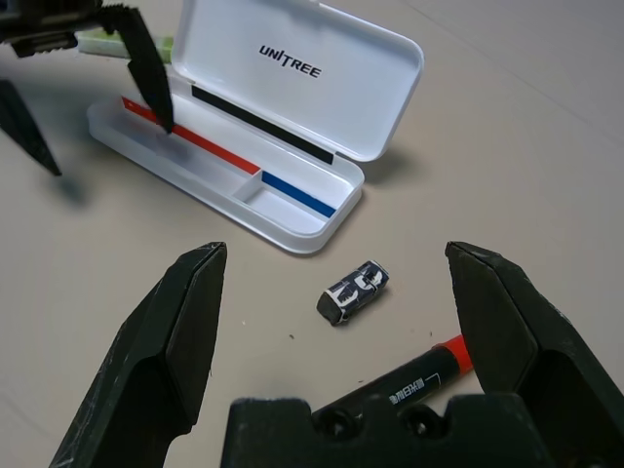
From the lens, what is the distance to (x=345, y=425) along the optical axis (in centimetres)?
6.0

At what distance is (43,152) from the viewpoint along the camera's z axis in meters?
0.210

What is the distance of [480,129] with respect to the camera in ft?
1.227

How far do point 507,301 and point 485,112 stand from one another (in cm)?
37.1

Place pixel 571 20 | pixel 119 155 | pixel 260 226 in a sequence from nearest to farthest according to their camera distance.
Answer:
pixel 260 226, pixel 119 155, pixel 571 20

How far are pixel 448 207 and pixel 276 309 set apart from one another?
159mm

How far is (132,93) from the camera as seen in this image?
324 mm

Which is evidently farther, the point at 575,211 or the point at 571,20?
the point at 571,20

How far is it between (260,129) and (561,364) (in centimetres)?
26.6

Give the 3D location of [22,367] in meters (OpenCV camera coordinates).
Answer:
(-0.129, 0.061, 0.174)

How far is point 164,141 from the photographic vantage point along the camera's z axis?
0.924 feet

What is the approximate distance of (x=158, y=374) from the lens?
7.8cm

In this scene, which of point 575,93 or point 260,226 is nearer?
point 260,226

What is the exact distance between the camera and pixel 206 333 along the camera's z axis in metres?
0.101

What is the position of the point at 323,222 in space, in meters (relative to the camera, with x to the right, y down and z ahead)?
(0.011, -0.007, 0.255)

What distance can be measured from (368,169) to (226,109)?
0.122 meters

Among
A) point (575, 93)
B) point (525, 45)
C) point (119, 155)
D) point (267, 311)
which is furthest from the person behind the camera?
point (525, 45)

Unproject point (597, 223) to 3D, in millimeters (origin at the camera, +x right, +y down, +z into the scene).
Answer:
(234, -8, 306)

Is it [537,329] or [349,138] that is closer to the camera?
[537,329]

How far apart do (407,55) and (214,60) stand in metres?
0.150

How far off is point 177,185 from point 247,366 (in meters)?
0.133

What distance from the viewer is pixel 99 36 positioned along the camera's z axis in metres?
0.355

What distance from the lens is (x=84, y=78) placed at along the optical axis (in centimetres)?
32.8
